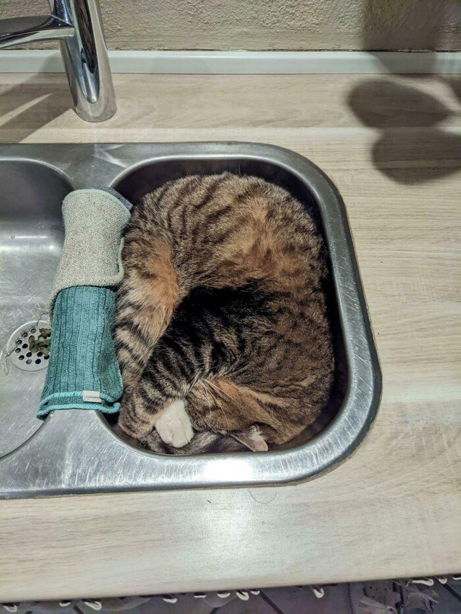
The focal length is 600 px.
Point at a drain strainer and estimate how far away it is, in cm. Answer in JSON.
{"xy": [25, 346], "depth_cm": 78.4}
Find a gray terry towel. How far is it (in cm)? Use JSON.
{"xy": [92, 239], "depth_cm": 71.8}
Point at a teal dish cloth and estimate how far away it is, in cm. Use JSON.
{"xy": [82, 354], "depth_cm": 66.6}
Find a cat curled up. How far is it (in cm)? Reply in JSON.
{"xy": [222, 317], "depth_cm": 77.0}
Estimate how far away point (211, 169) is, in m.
0.793
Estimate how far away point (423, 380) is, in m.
0.633
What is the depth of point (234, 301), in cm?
77.0
